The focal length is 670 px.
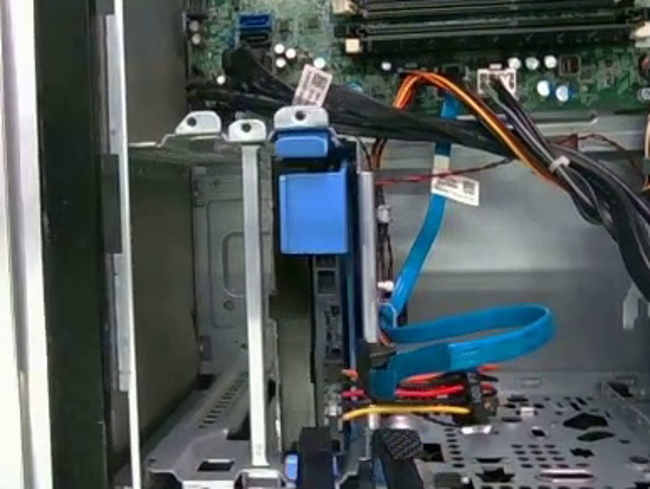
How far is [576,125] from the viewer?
1.147 feet

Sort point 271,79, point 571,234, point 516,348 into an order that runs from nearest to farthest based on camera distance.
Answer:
point 516,348
point 271,79
point 571,234

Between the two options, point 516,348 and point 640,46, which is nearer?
point 516,348

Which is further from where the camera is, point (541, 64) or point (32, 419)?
point (32, 419)

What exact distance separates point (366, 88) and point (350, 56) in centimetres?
1.9

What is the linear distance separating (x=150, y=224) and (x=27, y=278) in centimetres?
14.3

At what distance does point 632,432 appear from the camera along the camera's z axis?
30.7cm

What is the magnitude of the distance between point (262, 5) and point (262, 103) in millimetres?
85

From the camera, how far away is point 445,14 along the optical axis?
0.334 m

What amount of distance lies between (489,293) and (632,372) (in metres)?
0.087

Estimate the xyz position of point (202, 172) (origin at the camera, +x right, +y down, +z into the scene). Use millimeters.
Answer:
(-69, -41, 373)

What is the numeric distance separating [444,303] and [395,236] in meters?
0.046

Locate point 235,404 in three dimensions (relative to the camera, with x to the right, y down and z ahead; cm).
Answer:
(-4.0, 7.1, 30.2)

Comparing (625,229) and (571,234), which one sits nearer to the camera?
(625,229)

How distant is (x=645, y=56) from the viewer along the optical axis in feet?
1.072

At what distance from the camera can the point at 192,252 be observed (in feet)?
1.234

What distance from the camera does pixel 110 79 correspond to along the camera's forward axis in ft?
0.687

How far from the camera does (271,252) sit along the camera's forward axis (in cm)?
22.7

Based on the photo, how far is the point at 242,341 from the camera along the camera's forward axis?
14.96 inches

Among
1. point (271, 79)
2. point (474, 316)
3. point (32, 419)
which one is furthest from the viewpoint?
point (32, 419)

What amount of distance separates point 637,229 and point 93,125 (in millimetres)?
206

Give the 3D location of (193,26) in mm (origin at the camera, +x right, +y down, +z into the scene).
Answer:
(-70, -117, 348)

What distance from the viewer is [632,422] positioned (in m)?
0.310
